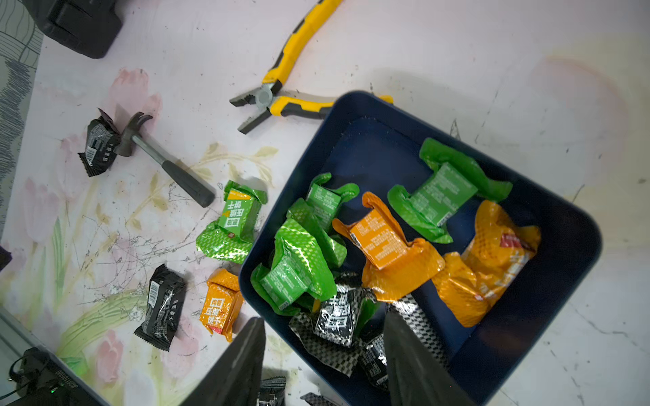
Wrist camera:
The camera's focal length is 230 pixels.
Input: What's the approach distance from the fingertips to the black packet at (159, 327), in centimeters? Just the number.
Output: 11.4
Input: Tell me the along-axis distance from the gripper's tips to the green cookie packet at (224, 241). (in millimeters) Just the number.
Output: 135
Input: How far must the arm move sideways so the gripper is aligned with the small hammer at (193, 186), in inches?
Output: 6.1 left
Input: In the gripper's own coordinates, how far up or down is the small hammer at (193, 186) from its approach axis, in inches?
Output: 0.8 down
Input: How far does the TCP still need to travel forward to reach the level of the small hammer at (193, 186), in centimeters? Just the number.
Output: 18.5
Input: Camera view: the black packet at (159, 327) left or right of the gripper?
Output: left
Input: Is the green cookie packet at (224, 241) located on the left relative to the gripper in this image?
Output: Yes.
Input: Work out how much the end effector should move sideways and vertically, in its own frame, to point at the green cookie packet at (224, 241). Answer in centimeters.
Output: 10.5 left; 5.8 down
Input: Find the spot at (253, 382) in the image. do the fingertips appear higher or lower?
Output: Higher.
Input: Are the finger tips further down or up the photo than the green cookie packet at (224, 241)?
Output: Down.
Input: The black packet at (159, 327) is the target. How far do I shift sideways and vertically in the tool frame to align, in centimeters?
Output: 19.3 left; 15.9 down
